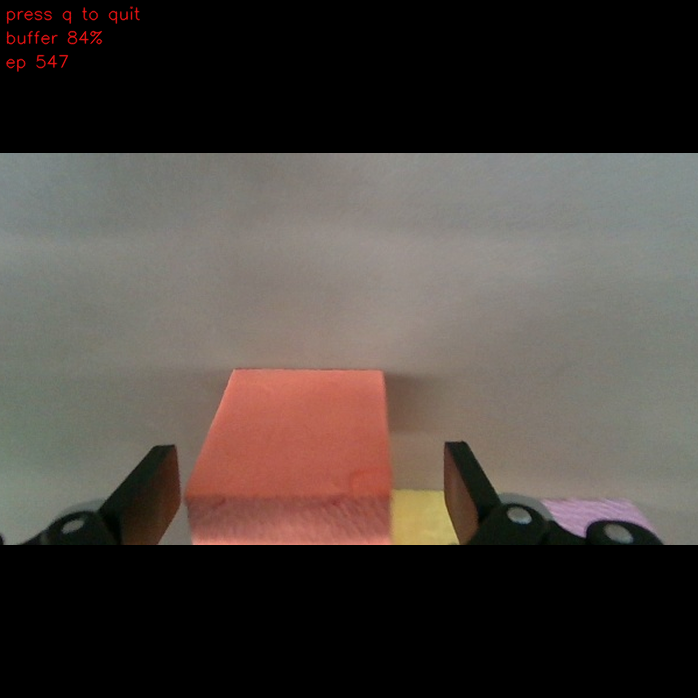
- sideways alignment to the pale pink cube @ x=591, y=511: Right 12.3cm.
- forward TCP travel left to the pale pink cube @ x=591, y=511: 3.1cm.
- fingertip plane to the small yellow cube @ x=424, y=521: 2.0cm.
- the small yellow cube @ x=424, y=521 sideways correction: Right 4.5cm.
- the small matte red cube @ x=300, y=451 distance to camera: 13.7cm.
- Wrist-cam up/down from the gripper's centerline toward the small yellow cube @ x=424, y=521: Down.
